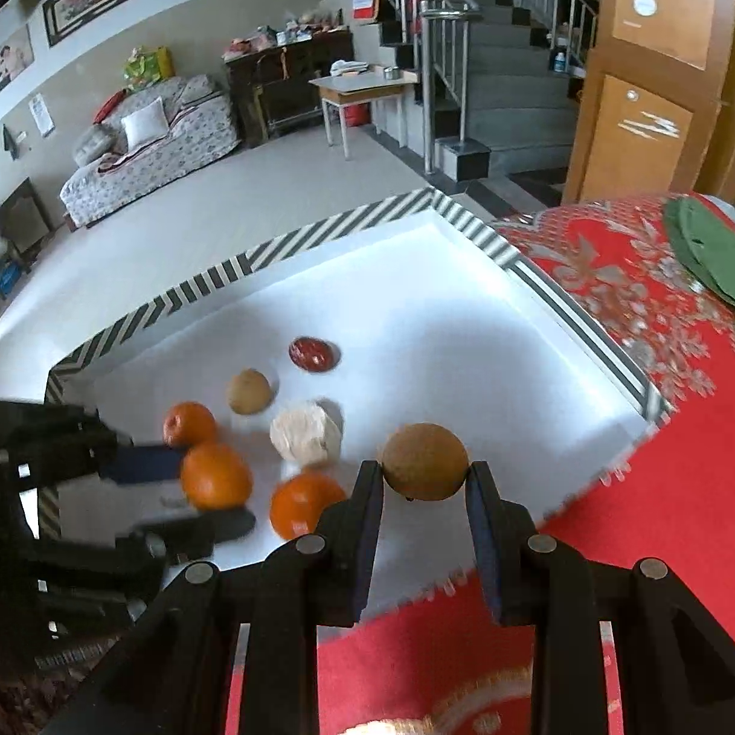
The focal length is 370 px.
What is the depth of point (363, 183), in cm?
181.8
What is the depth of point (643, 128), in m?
0.667
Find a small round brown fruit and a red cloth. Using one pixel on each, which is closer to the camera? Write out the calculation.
Small round brown fruit: pixel (425, 462), depth ≈ 11.2 cm
Red cloth: pixel (717, 464), depth ≈ 16.6 cm
Comparison: 11.2 < 16.6
Closer: small round brown fruit
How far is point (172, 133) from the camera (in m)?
1.919
